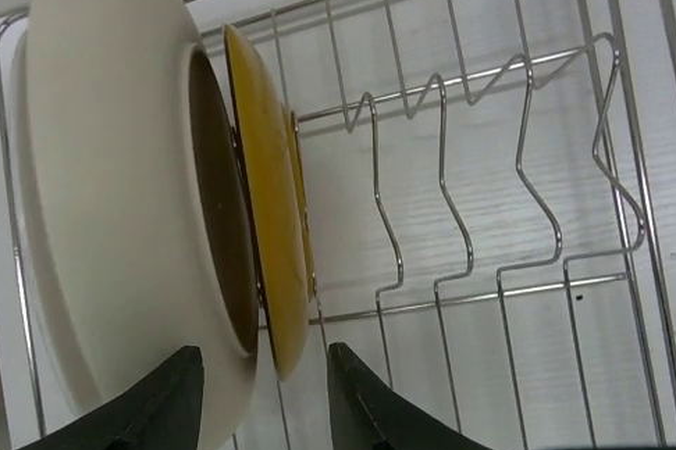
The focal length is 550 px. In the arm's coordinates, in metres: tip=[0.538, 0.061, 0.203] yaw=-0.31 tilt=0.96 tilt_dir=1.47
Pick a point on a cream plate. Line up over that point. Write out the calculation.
Cream plate: pixel (107, 197)
Going straight down, the gripper lands at: (360, 333)
Error right in the image ~ -0.031 m
Error up in the image ~ 0.040 m
Image right, in the arm's axes = (cos(yaw), sin(yaw)) = (cos(-0.31), sin(-0.31)) = (0.952, -0.305)
Image up, in the arm's axes = (-sin(yaw), cos(yaw)) = (0.305, 0.952)
Move = error right * image right + error up * image up = -0.031 * (0.952, -0.305) + 0.040 * (0.305, 0.952) = (-0.017, 0.048) m
New position = tip + move = (0.538, 0.061) + (-0.017, 0.048) = (0.521, 0.109) m
Length of the move = sqrt((-0.017)**2 + 0.048**2) = 0.051 m
Lined up to begin with (within 0.02 m)? 0.051 >= 0.02, so no
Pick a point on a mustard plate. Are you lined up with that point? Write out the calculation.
Mustard plate: pixel (274, 213)
Going straight down, the gripper lands at: (360, 333)
Error right in the image ~ -0.004 m
Error up in the image ~ 0.043 m
Image right, in the arm's axes = (cos(yaw), sin(yaw)) = (cos(-0.31), sin(-0.31)) = (0.952, -0.305)
Image up, in the arm's axes = (-sin(yaw), cos(yaw)) = (0.305, 0.952)
Move = error right * image right + error up * image up = -0.004 * (0.952, -0.305) + 0.043 * (0.305, 0.952) = (0.009, 0.042) m
New position = tip + move = (0.538, 0.061) + (0.009, 0.042) = (0.547, 0.103) m
Length of the move = sqrt(0.009**2 + 0.042**2) = 0.043 m
Lined up (within 0.02 m)? 0.043 >= 0.02, so no
